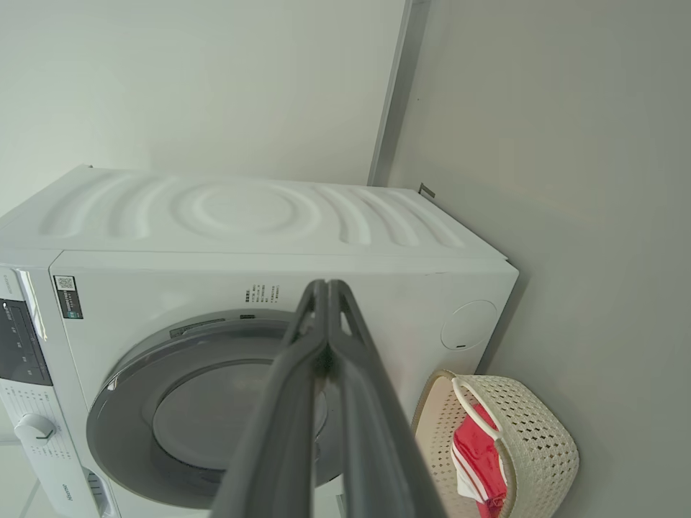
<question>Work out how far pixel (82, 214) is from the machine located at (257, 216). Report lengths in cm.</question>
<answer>~27.9cm</answer>
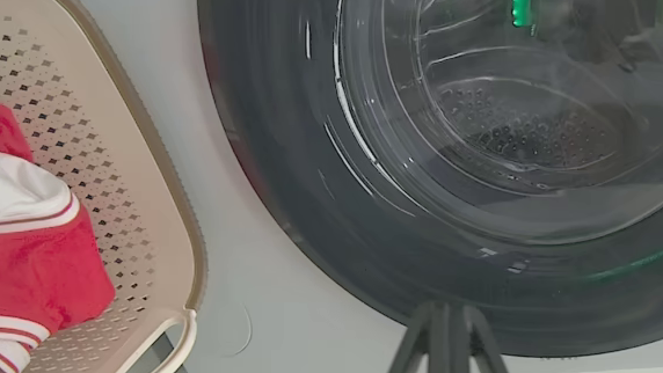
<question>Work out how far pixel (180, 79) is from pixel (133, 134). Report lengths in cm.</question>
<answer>~5.8cm</answer>
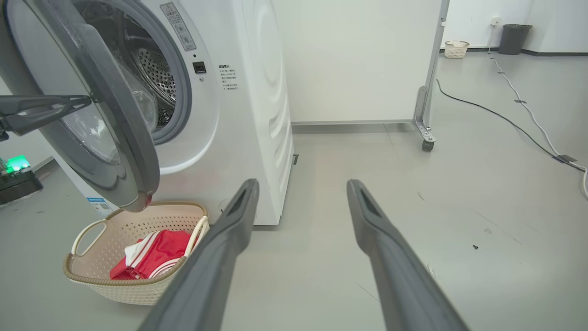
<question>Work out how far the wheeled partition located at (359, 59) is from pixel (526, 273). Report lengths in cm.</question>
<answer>~85.8cm</answer>
